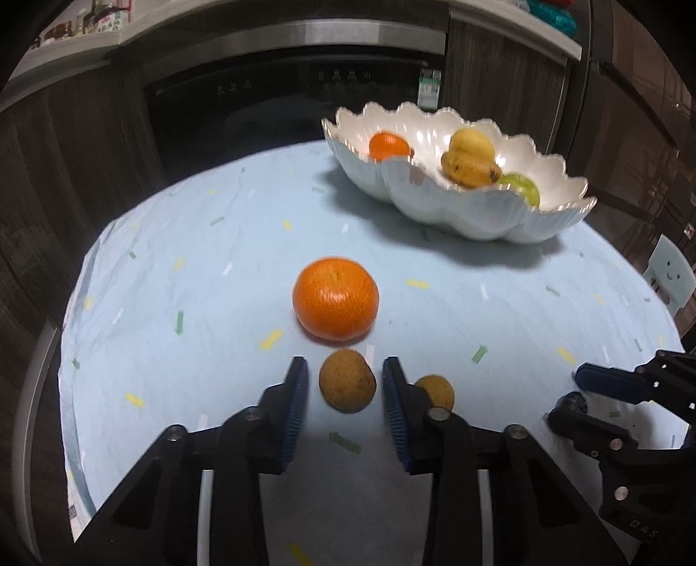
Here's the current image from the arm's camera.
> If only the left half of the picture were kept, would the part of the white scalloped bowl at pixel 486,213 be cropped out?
yes
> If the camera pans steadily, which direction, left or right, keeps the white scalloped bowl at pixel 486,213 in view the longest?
right
